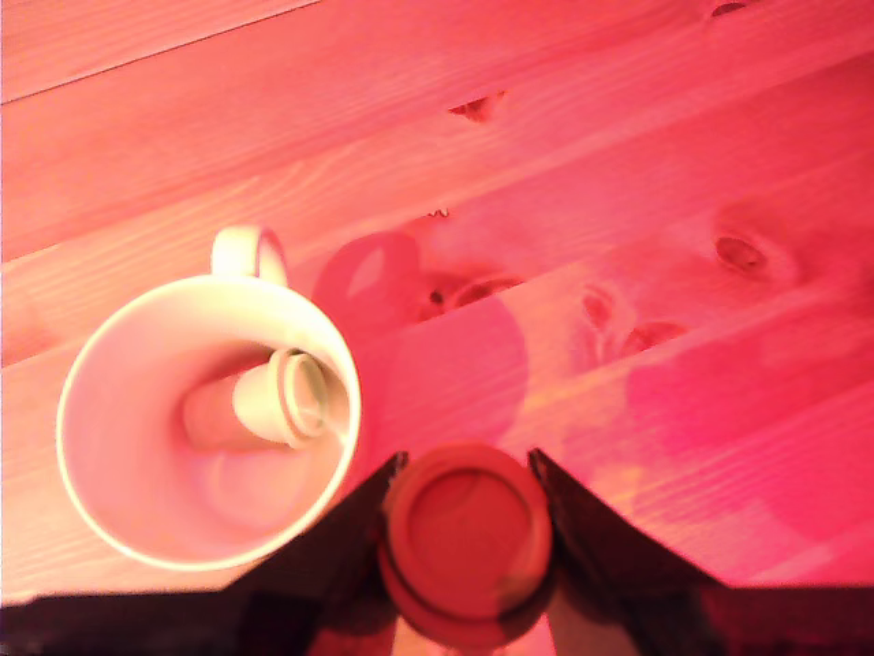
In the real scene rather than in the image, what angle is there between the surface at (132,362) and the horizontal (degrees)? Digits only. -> 84
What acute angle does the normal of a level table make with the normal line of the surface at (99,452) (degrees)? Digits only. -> 84
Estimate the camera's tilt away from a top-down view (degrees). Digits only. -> 17
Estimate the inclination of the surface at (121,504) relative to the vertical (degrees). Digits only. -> 6
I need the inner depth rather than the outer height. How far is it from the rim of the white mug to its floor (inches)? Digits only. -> 2.8
